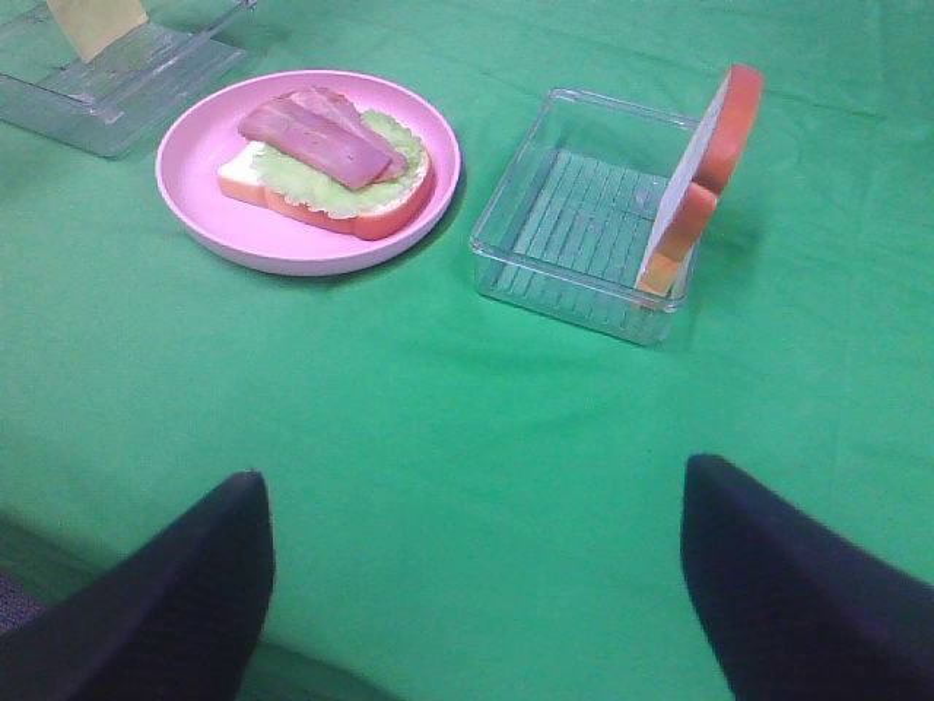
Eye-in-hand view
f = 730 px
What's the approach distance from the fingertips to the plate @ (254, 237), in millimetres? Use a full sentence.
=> In the pointing direction, the distance still to close between the jaws and the plate @ (254, 237) is 379 millimetres.
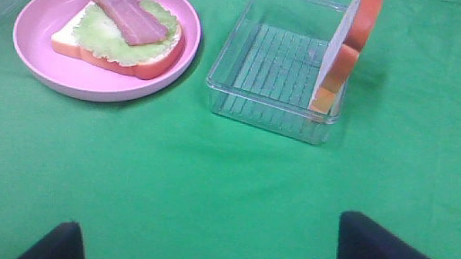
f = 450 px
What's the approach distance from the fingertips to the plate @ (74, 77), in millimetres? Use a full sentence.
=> In the pointing direction, the distance still to close between the jaws and the plate @ (74, 77) is 379 millimetres.
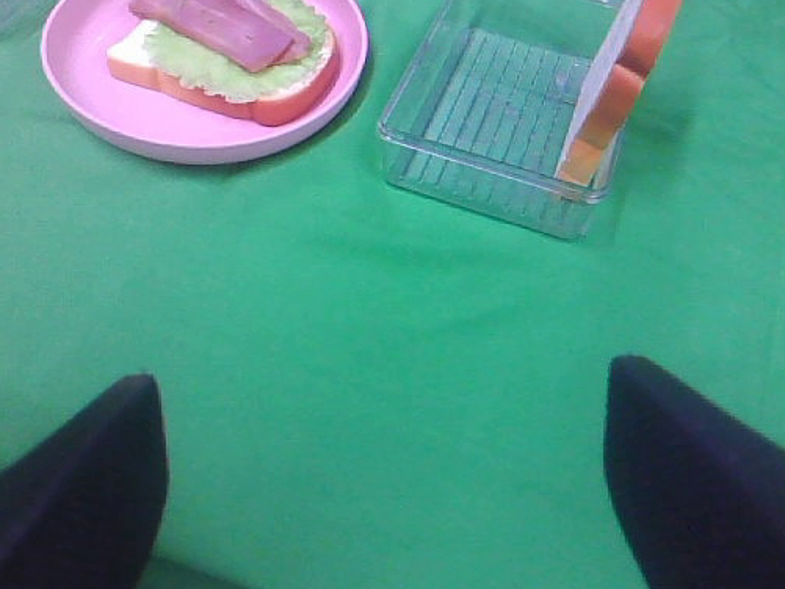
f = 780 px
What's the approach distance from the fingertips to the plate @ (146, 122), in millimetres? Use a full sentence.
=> In the pointing direction, the distance still to close between the jaws and the plate @ (146, 122) is 379 millimetres.
